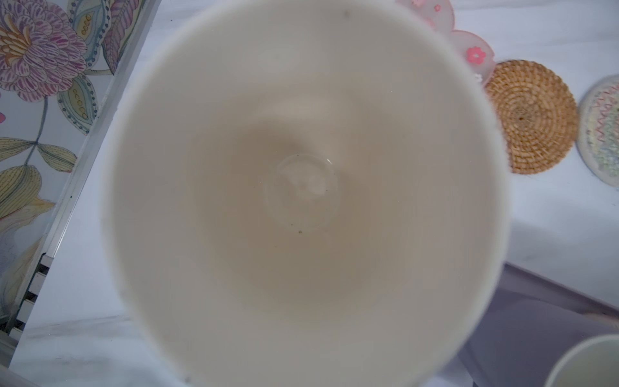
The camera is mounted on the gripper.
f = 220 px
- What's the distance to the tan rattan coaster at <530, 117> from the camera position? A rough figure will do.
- 22 centimetres
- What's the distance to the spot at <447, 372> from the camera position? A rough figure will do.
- 20 centimetres
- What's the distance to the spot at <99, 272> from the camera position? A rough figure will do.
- 22 centimetres
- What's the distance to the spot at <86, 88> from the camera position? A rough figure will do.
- 26 centimetres
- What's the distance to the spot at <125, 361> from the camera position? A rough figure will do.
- 21 centimetres
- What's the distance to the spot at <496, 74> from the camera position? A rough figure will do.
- 22 centimetres
